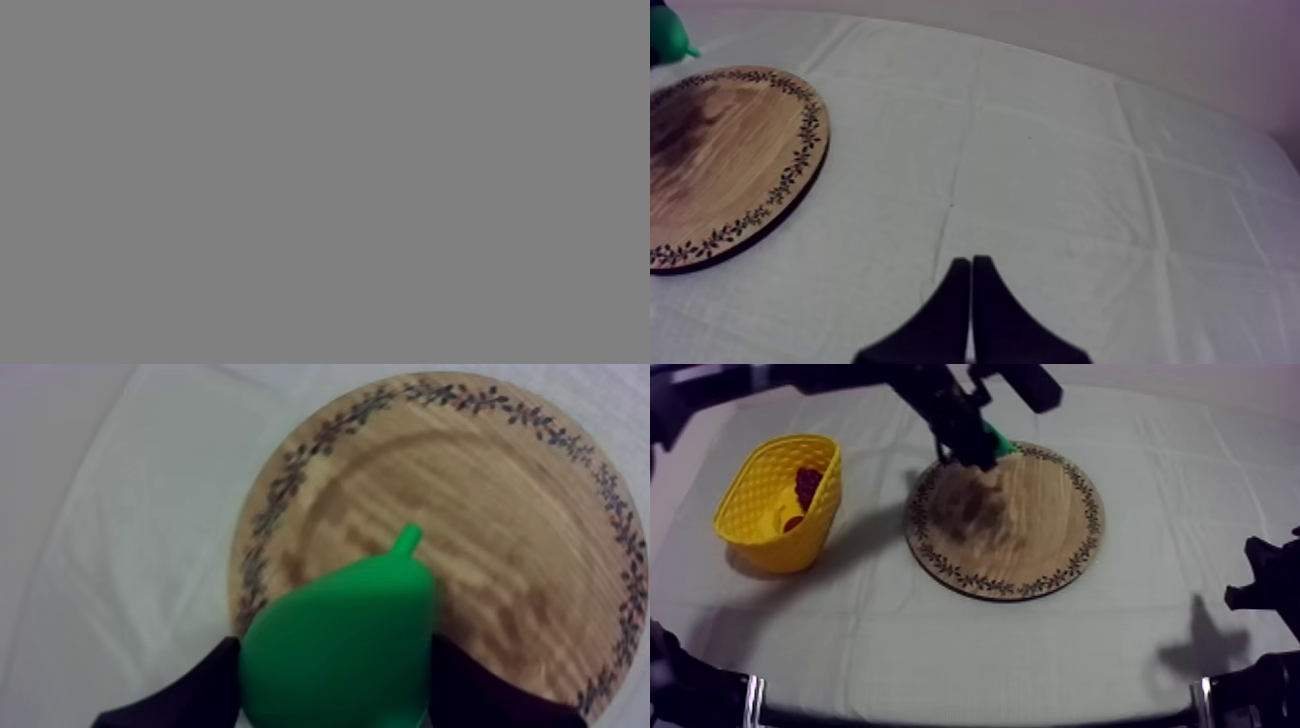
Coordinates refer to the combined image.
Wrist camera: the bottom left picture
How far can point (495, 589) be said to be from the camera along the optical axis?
22.7cm

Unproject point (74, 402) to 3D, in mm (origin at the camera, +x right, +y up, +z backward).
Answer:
(-264, 154, -309)

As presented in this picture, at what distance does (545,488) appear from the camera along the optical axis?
0.227 meters

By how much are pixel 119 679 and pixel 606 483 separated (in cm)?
44.1

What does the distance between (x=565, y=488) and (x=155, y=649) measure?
1.134 ft

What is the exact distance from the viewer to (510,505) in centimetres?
23.2

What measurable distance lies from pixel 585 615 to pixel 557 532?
0.204ft

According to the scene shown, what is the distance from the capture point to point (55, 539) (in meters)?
0.325

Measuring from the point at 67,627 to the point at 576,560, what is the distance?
46.4 centimetres

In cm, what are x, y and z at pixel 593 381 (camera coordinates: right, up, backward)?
(21.7, 13.5, -22.1)

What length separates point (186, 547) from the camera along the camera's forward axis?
0.936ft

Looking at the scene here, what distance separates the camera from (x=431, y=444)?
0.245 m

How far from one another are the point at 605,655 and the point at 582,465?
0.136 m

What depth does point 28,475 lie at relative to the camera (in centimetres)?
30.1

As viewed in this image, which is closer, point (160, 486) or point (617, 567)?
point (617, 567)

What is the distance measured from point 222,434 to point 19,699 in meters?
0.418

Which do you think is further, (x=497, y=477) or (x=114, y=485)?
(x=114, y=485)

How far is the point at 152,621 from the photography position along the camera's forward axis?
291mm

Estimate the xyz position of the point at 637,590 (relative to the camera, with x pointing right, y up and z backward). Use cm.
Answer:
(22.7, -3.0, -19.9)

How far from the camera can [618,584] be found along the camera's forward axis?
0.204 m

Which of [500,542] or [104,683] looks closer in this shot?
[500,542]
